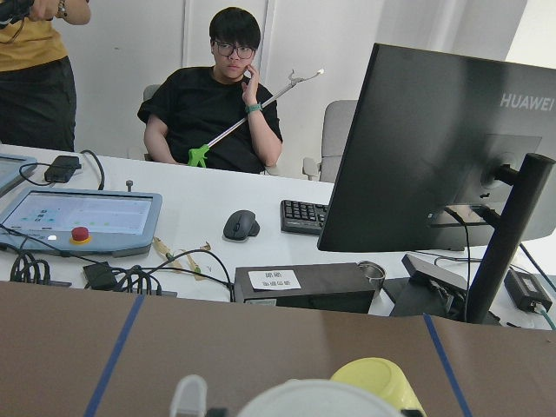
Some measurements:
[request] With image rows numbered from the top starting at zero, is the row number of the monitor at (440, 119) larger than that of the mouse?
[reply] No.
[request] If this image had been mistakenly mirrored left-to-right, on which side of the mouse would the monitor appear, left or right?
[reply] Left.
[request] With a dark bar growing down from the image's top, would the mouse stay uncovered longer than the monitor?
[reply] Yes.
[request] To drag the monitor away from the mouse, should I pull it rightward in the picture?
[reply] Yes.
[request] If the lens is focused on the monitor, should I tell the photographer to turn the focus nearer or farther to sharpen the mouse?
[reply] Farther.
